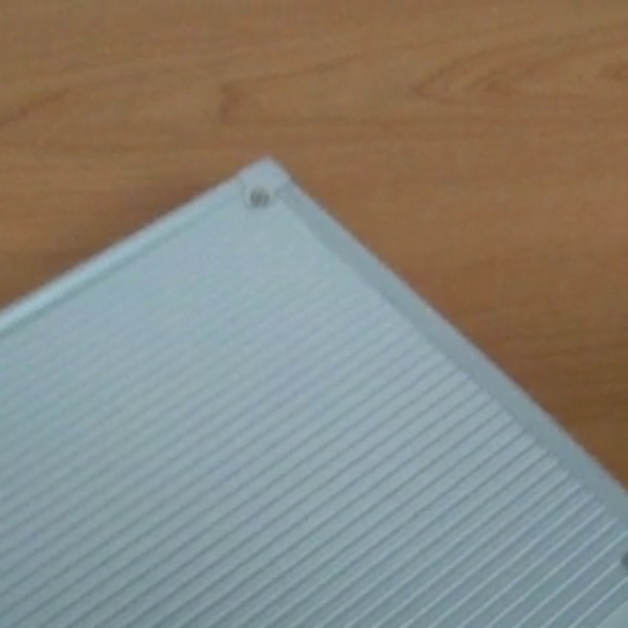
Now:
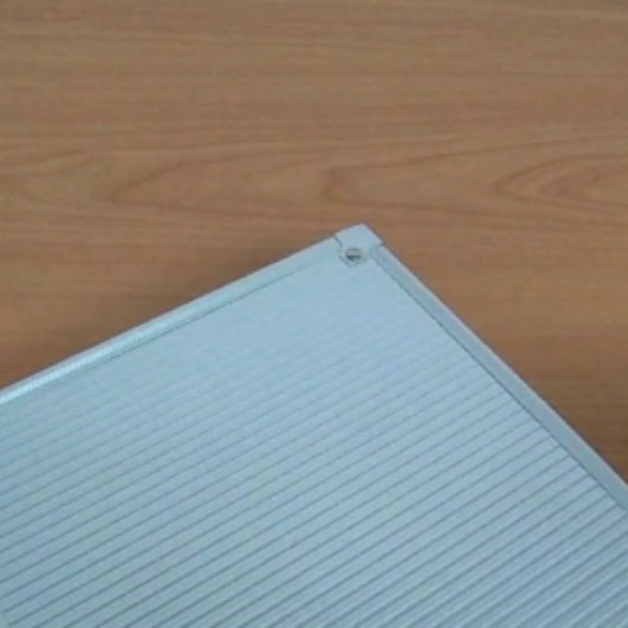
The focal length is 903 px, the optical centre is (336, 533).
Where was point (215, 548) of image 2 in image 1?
[105, 568]
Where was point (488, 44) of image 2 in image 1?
out of view
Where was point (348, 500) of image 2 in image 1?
[257, 495]
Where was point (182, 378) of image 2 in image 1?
[58, 364]
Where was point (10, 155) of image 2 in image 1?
out of view
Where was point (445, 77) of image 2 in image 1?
out of view
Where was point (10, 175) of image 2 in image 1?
out of view
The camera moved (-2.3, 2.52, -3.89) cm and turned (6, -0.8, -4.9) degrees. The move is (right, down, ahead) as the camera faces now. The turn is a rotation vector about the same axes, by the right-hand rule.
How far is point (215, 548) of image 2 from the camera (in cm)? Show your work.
In image 1: (105, 568)
Lens distortion: small
Without the rotation = (105, 568) rotated by (-6, 0.8, 4.9) degrees = (110, 644)
Parallax in x = 110 − 215 = -105 px
Pixels from centre = 110 − 336 = -226 px
Depth = (focal length × move right − pixels from centre × move ahead) ÷ parallax = (903 × (-2.3) − (-226) × (-3.89)) ÷ (-105) = (-2076.9 − 879.14) ÷ (-105) = -2956.04 ÷ (-105) = 28.2 cm
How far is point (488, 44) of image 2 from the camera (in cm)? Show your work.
In image 1: out of view, so can't triangulate
Depth by eye ≈ 51.7 cm
